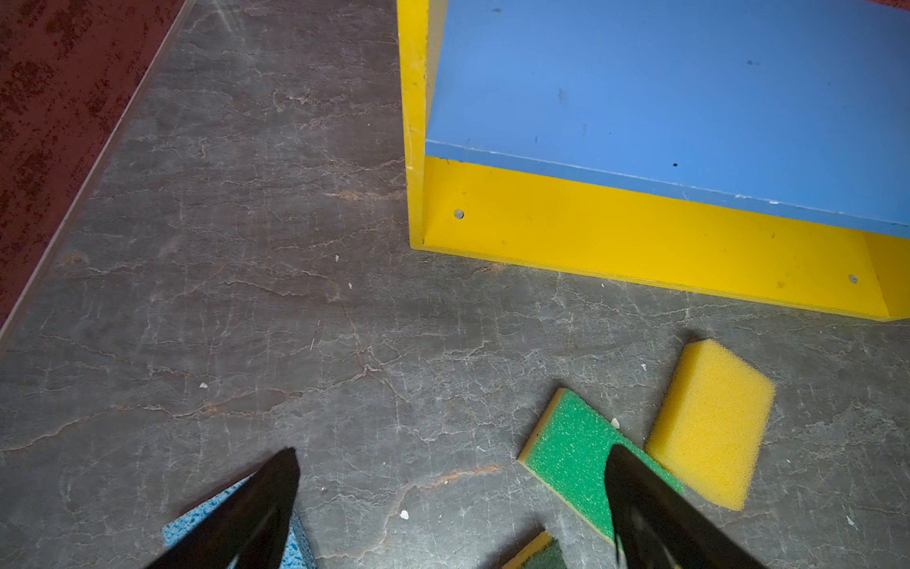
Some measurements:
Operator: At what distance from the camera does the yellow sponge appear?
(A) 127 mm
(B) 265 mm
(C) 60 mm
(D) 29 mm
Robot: (B) 265 mm
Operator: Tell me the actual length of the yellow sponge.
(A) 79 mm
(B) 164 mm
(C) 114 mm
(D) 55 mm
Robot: (C) 114 mm
